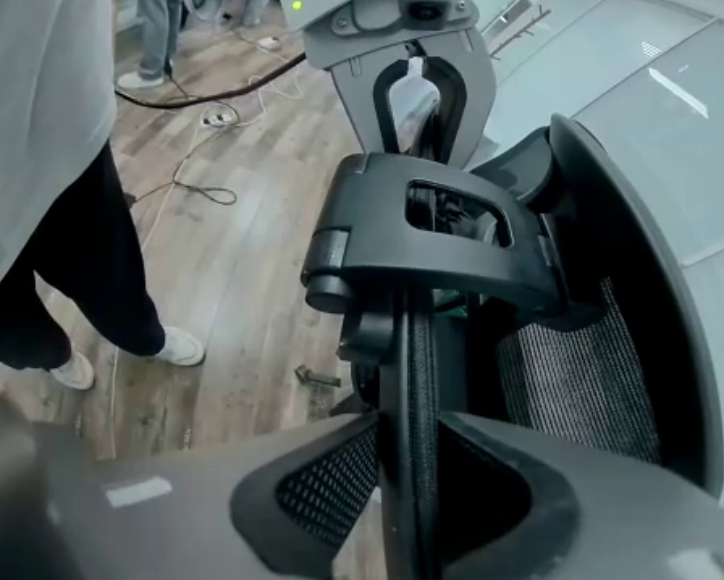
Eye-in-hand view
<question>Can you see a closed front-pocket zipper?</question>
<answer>nope</answer>
<question>From where this photo was taken, how far away is the backrest @ (409, 348)? (Unit: millimeters)</question>
<answer>103 millimetres</answer>
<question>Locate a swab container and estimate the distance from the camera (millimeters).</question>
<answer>I can't find the swab container in this picture.</answer>
